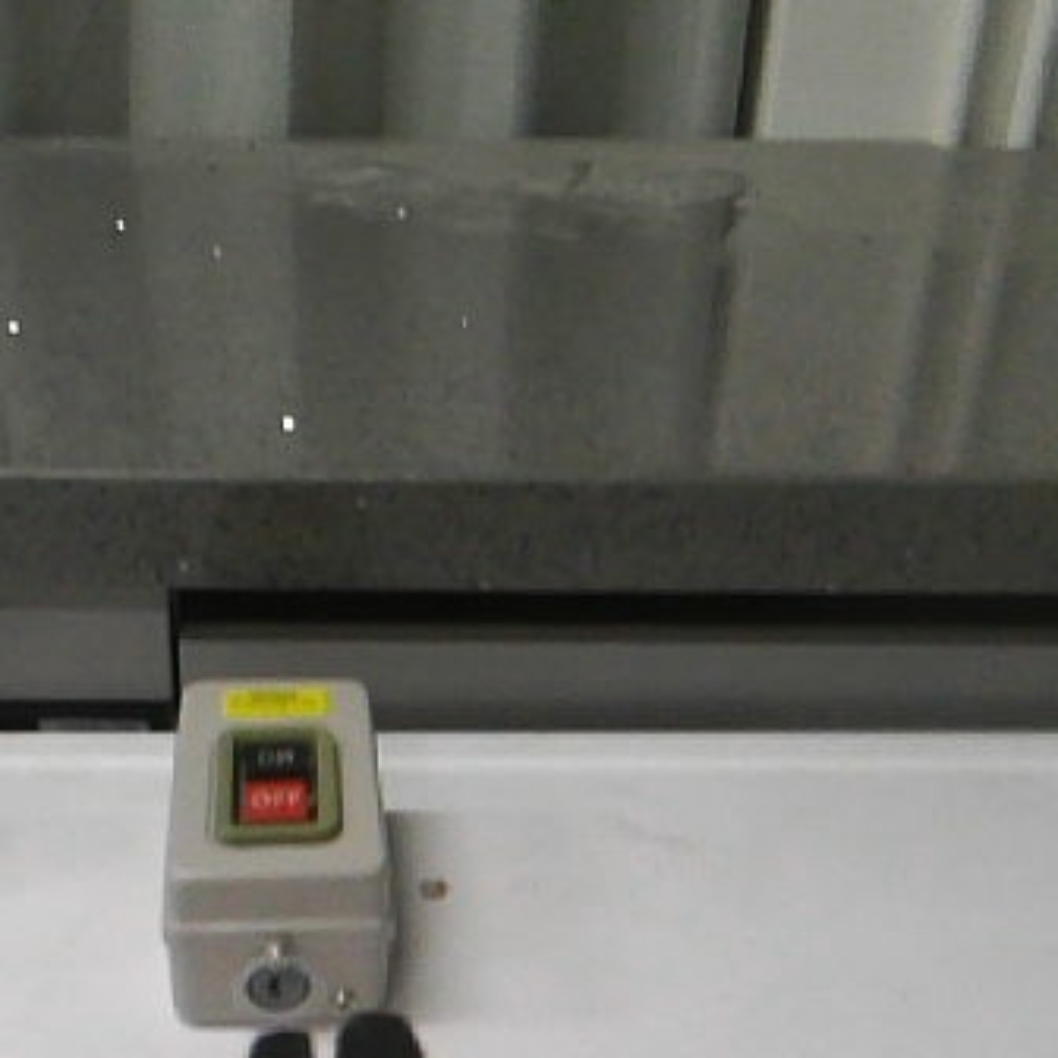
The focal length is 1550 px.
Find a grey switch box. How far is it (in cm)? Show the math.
Position in the image: (281, 914)
Opposite edges: (168, 853), (385, 853)
Size in the image = 385 - 168 = 217 px
True size ≈ 5.5 cm
Distance = focal length * true size / size in the image = 1550 * 5.5 / 217 = 39.3 cm
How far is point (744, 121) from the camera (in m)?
1.078
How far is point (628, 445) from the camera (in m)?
0.515
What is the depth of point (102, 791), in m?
0.508
